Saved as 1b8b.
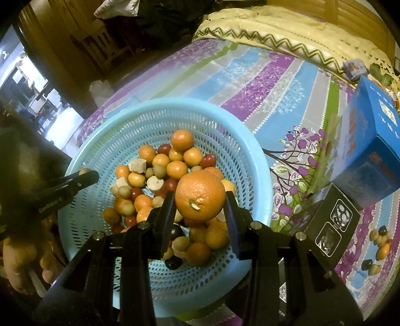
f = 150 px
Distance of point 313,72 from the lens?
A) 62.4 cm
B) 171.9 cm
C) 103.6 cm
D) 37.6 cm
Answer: D
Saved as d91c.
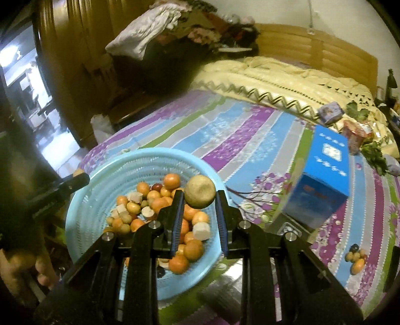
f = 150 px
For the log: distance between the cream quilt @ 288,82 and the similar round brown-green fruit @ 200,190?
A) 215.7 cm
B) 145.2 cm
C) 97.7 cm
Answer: C
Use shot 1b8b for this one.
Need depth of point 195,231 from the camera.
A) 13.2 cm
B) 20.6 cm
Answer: B
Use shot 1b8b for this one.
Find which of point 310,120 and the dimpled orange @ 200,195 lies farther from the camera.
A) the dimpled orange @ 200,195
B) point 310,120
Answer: B
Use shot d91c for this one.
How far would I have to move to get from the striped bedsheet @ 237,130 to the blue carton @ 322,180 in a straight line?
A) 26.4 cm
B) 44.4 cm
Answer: B
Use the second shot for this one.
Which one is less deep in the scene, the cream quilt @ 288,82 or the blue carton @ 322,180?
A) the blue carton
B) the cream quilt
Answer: A
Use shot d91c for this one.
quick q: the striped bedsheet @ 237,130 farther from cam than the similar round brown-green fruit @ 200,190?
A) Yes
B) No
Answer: A
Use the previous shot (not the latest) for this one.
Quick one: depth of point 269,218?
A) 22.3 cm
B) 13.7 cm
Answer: B
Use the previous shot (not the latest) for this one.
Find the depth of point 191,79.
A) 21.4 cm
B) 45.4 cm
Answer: B
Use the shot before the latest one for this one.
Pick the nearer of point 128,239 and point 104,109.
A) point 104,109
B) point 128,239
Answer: B
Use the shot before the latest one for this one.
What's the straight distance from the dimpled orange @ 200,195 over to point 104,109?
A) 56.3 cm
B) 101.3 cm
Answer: A
